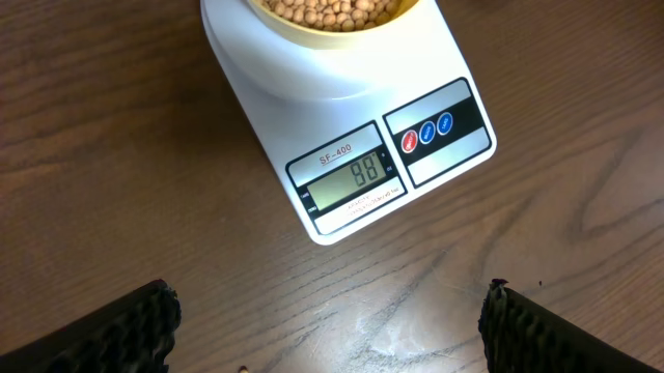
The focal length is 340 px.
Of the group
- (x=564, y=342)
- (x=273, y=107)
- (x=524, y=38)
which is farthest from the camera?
(x=524, y=38)

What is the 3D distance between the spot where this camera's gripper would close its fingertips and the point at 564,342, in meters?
0.055

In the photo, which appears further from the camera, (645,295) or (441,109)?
(645,295)

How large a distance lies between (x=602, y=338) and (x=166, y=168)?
0.357 metres

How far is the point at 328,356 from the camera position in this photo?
0.238 meters

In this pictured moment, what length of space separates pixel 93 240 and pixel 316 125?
165 mm

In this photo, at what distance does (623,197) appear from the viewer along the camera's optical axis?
0.900ft

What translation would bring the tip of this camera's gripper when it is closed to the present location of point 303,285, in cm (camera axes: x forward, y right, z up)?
(14.2, -2.1, -3.6)

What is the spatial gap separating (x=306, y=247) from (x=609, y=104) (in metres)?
0.273

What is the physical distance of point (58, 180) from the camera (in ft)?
0.715

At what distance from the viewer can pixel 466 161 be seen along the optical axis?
241 millimetres

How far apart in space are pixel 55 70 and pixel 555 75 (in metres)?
0.365

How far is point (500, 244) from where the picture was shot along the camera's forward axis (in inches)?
10.16

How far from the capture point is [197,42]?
23.2cm

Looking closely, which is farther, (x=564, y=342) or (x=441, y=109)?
(x=441, y=109)

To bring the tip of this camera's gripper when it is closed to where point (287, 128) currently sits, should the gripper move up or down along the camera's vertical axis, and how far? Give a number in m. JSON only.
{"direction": "up", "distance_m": 0.071}

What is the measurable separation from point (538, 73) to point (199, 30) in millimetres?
260

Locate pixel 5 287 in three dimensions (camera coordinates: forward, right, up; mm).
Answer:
(212, -209, -64)

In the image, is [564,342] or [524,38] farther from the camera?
[524,38]

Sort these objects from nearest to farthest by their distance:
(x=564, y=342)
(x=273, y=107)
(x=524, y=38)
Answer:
(x=564, y=342) < (x=273, y=107) < (x=524, y=38)

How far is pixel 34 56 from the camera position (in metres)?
0.218

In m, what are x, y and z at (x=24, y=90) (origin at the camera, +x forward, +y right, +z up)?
(0.217, -0.202, 0.063)

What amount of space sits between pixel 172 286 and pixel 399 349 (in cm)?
16.6

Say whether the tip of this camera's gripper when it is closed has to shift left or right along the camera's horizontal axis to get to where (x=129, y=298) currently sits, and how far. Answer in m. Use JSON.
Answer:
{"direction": "left", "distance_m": 0.048}

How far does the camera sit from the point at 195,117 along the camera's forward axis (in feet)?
0.757

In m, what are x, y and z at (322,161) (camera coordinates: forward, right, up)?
(0.220, -0.009, 0.017)

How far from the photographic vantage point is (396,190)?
0.760 feet
